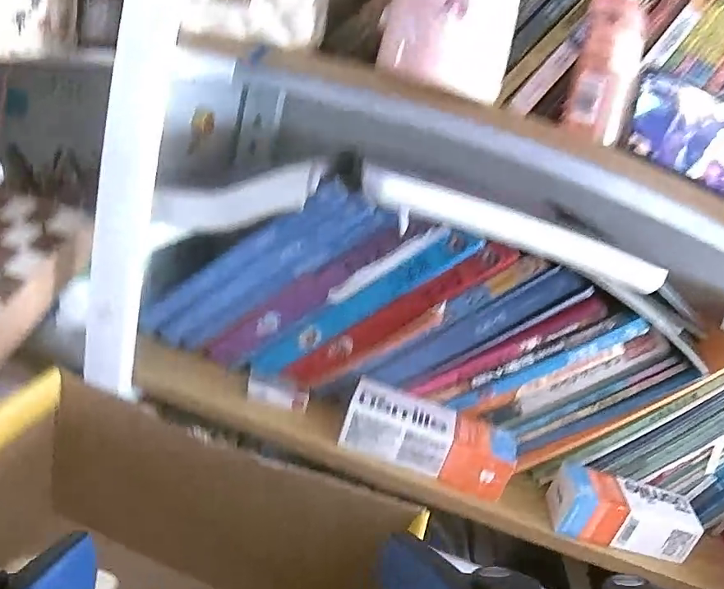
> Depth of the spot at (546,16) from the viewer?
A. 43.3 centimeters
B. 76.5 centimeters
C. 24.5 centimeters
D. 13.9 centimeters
A
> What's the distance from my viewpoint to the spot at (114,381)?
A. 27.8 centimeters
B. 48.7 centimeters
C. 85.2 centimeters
B
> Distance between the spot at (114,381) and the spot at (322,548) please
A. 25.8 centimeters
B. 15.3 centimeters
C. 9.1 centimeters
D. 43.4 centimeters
A
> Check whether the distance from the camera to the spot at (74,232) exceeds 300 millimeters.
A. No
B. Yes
B
